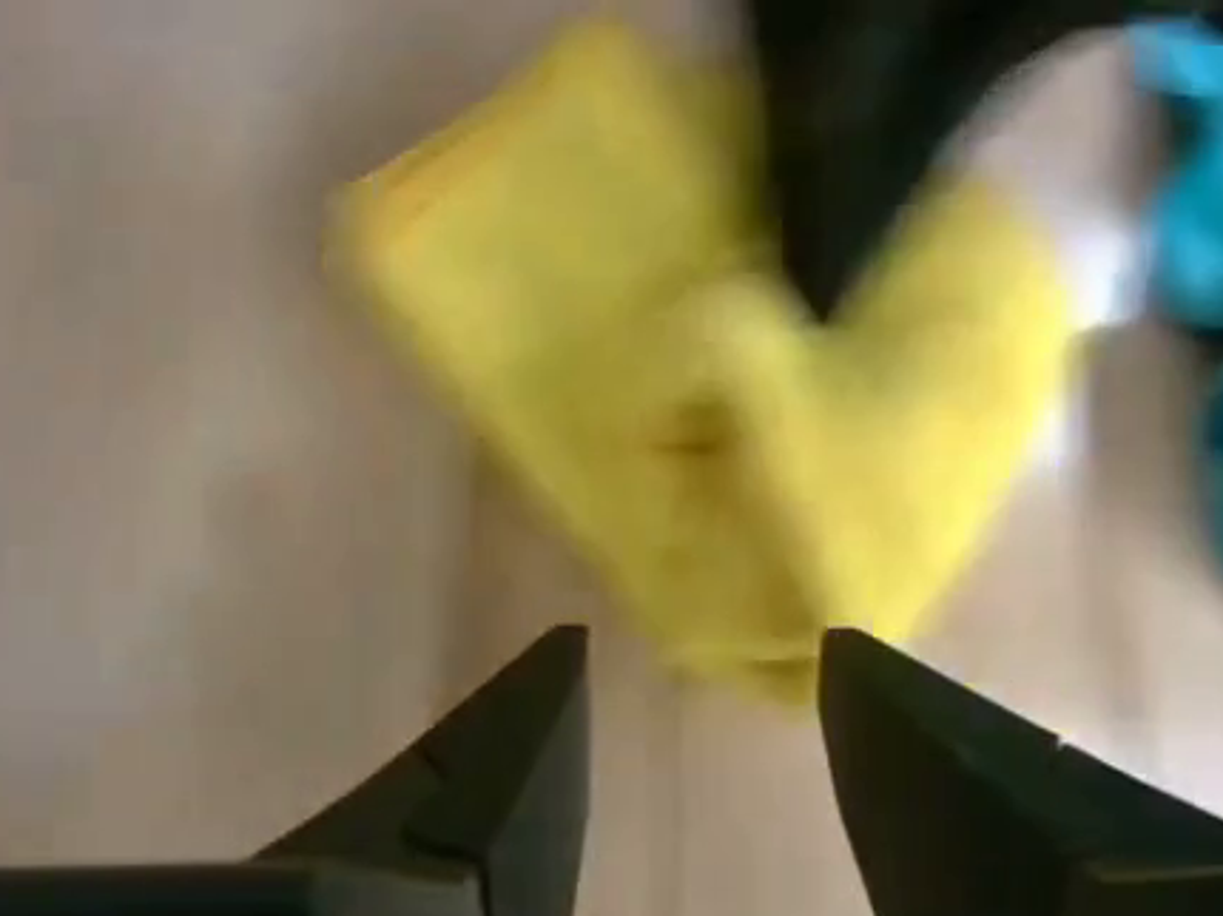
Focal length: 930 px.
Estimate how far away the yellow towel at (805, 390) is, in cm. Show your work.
True size ≈ 12.6 cm
Opposite edges: (521, 74), (962, 565)
Apparent size = √((962 − 521)² + (565 − 74)²) = 660 px
Depth = focal length × true size / apparent size = 930 × 12.6 / 660 = 17.8 cm
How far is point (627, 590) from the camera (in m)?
0.17
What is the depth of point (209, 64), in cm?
16.0
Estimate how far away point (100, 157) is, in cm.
14.8
